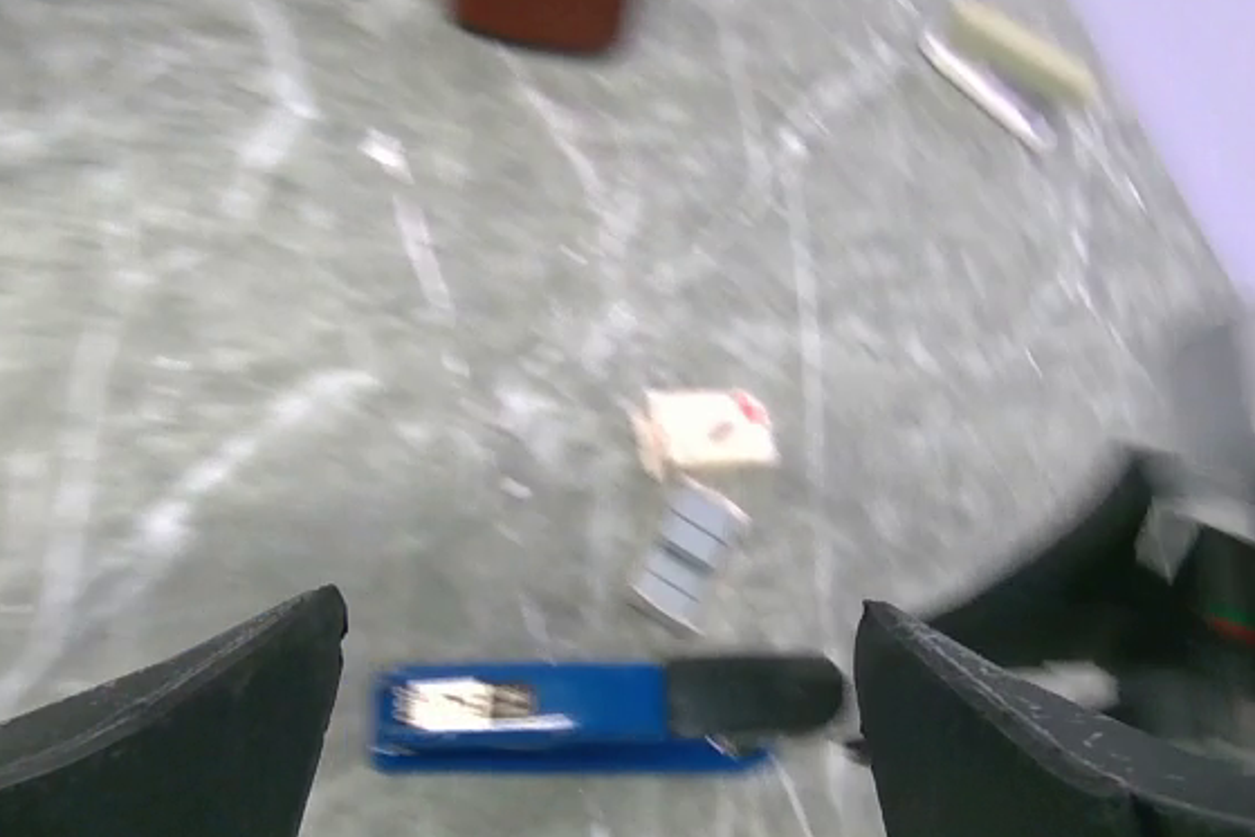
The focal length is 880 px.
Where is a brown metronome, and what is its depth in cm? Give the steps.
Location: (562, 10)
Edge pixels: (454, 10), (623, 10)
Size in pixels = 623 - 454 = 169 px
Actual size: about 8.1 cm
Distance = focal length * actual size / size in pixels = 880 * 8.1 / 169 = 42.2 cm
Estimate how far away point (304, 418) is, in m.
0.32
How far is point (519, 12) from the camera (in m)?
0.41
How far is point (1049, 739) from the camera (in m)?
0.09
